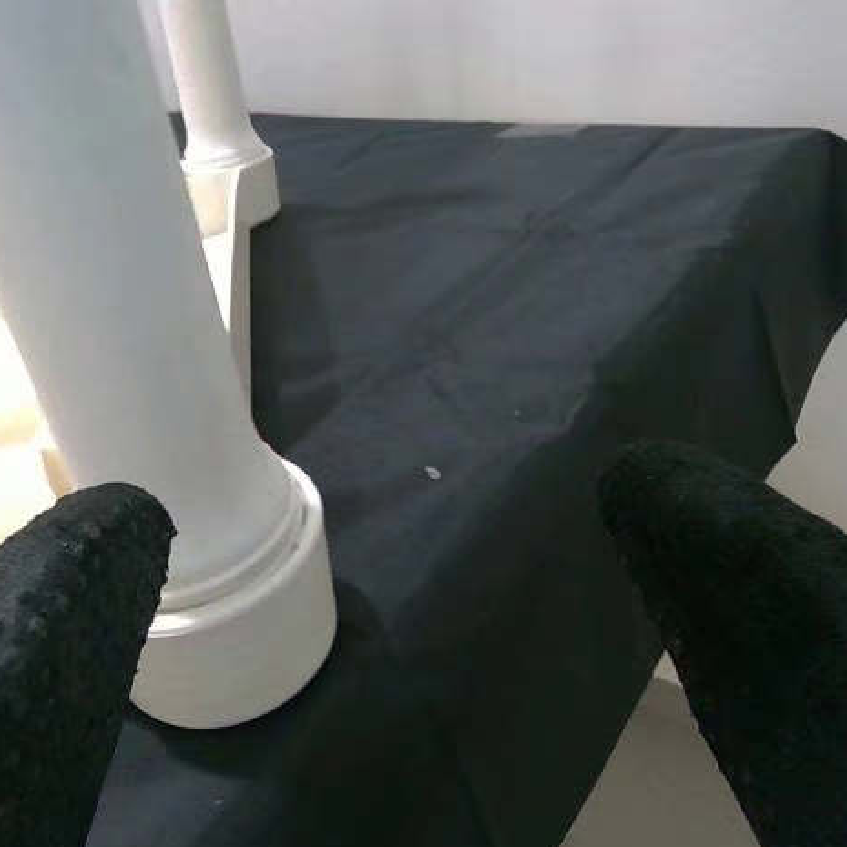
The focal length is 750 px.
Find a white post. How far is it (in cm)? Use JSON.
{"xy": [35, 95], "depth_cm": 11.8}
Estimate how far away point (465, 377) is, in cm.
27.3
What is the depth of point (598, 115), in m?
0.592
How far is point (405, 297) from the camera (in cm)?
33.9
